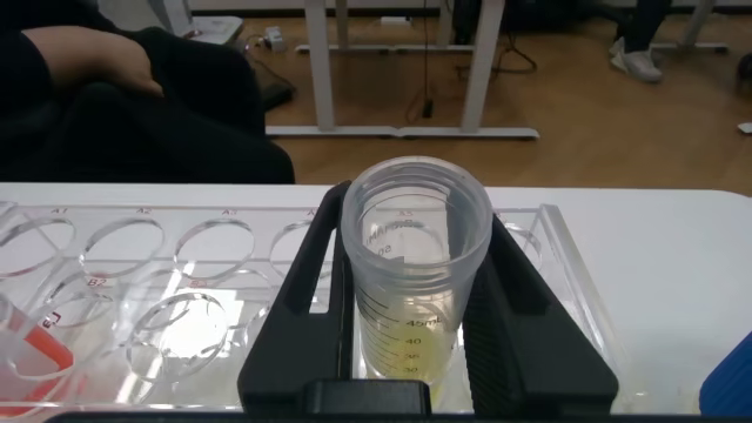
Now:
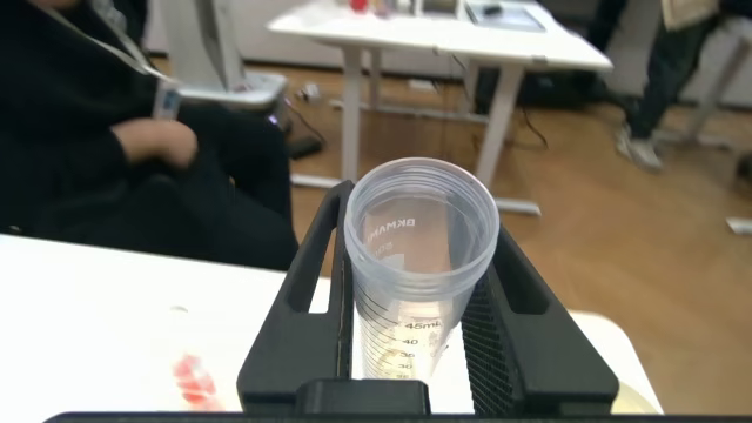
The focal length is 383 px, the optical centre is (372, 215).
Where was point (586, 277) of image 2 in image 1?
hidden
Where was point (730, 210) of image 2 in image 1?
[735, 114]
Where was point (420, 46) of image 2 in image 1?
out of view
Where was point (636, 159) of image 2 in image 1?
[633, 72]
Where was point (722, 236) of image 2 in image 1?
[732, 140]
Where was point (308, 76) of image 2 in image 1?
[268, 21]
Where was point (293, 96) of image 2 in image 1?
[253, 45]
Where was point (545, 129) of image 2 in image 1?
[533, 53]
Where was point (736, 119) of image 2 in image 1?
[730, 21]
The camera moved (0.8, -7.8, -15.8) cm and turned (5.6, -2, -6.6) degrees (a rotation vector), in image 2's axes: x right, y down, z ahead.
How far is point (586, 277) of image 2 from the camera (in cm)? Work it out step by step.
In image 1: hidden, so can't triangulate
Estimated depth ≈ 146.6 cm
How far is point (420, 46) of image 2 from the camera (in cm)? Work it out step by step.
In image 1: out of view, so can't triangulate
Estimated depth ≈ 130.1 cm
